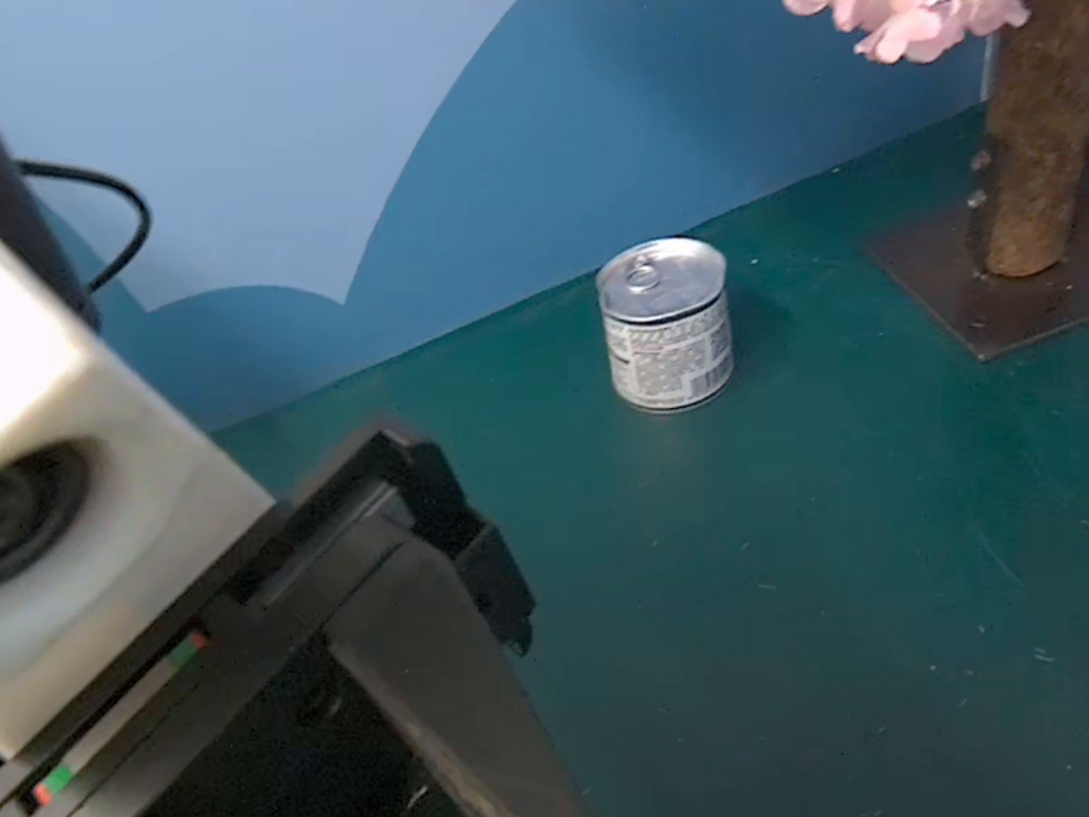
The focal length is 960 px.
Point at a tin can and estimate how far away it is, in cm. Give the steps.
Location: (667, 283)
Edges: (657, 240), (673, 410)
Span in the image = sqrt((673 - 657)^2 + (410 - 240)^2) = 171 px
True span: about 9.7 cm
Depth = focal length * true span / span in the image = 960 * 9.7 / 171 = 54.5 cm
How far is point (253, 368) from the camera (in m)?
0.67
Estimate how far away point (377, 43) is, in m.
0.58
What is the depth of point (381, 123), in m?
0.61
